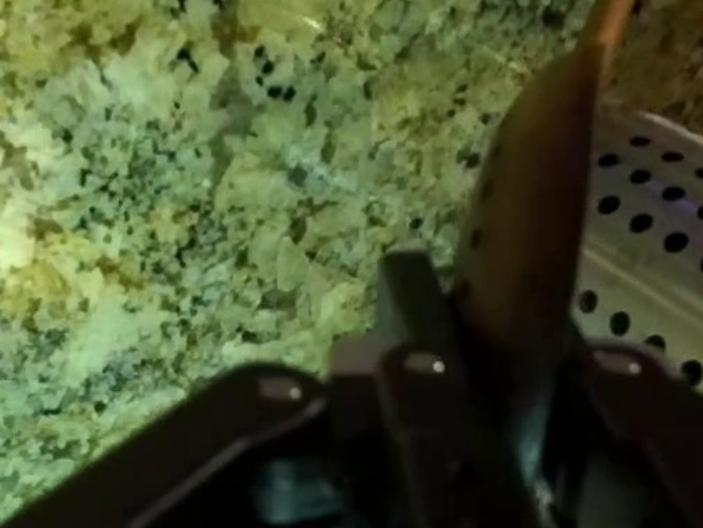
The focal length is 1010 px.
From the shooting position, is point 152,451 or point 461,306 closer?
point 152,451

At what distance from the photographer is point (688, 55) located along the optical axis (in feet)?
1.370

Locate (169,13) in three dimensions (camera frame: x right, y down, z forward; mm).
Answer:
(-53, -72, 288)

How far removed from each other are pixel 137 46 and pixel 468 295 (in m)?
0.177

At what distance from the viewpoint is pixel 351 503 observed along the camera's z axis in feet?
0.392

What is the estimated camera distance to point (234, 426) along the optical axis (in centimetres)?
11.0

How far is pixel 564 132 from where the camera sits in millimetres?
141

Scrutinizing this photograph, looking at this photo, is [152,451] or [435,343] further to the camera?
[435,343]

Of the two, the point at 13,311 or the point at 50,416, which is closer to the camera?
the point at 13,311

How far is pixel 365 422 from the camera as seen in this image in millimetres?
124

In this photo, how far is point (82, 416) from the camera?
336mm

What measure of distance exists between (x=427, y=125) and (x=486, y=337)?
0.755 feet

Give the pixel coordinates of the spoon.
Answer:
(533,198)

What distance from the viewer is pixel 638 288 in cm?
34.3

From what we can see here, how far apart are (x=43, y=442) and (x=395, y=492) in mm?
252

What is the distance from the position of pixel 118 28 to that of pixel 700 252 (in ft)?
0.643

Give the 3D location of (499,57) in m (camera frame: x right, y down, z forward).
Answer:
(0.052, -0.074, 0.363)

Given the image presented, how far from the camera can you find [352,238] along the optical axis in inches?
14.36
